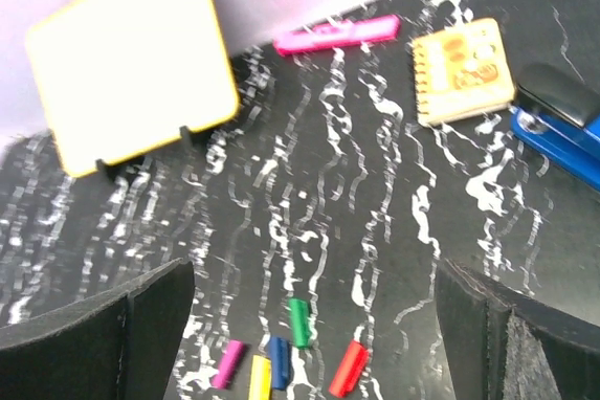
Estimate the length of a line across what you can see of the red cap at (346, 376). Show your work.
Real span ≈ 4.1 cm
Endpoints: (337, 397), (362, 344)
Span in the image = √((362 − 337)² + (397 − 344)²) = 59 px
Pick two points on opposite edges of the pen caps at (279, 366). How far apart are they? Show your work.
Real span ≈ 4.0 cm
Endpoints: (279, 337), (279, 390)
Span in the image = 390 − 337 = 53 px
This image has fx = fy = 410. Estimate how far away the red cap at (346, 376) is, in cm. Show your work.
Distance from the camera = focal length × real span / span in the image = 410 × 4.1 / 59 = 28.5 cm
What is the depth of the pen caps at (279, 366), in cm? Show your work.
Distance from the camera = focal length × real span / span in the image = 410 × 4.0 / 53 = 30.9 cm
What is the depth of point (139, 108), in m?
0.52
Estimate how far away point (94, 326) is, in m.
0.09
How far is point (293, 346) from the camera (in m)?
0.34
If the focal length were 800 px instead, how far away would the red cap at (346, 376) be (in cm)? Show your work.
Distance from the camera = focal length × real span / span in the image = 800 × 4.1 / 59 = 55.6 cm
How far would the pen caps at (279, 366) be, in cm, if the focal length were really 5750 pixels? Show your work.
Distance from the camera = focal length × real span / span in the image = 5750 × 4.0 / 53 = 434.0 cm
